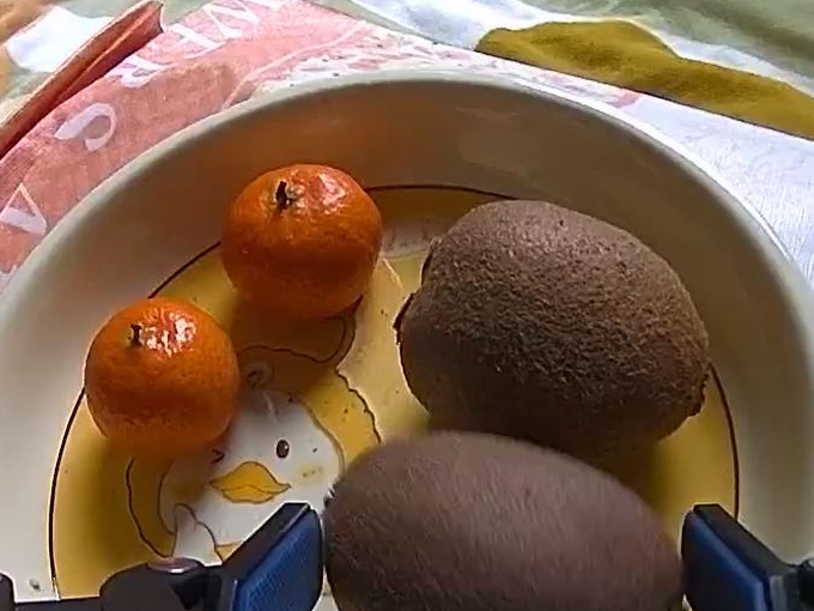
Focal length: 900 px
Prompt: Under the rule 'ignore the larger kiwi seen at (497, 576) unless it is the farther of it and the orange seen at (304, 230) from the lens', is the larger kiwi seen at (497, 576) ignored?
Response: Yes.

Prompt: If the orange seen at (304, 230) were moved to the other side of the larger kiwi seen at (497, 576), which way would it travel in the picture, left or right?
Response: Right.

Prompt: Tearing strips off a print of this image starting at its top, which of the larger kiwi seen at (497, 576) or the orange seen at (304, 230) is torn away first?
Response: The orange.

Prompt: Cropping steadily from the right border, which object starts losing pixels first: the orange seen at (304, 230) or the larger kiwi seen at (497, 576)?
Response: The larger kiwi.

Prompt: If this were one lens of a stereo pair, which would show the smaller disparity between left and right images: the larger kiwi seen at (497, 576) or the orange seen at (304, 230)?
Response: The orange.

